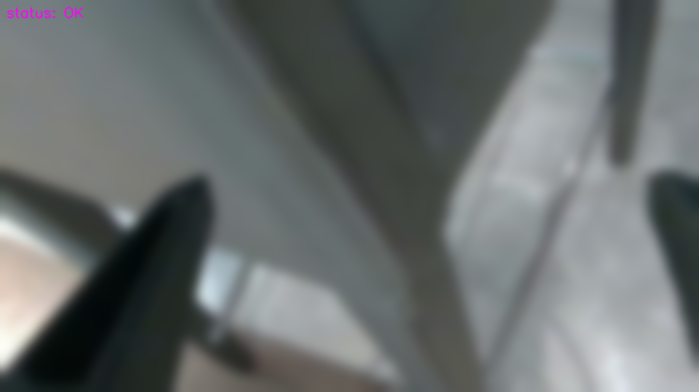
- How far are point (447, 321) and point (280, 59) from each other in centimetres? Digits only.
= 19.3
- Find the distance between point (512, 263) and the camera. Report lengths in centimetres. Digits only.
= 76.5
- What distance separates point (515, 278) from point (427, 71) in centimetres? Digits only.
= 57.8
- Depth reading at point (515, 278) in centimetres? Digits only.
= 75.4
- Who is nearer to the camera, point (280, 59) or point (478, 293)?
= point (280, 59)
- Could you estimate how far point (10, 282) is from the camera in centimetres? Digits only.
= 98.1
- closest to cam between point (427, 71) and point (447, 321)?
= point (427, 71)
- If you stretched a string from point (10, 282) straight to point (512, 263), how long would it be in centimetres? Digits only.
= 75.0
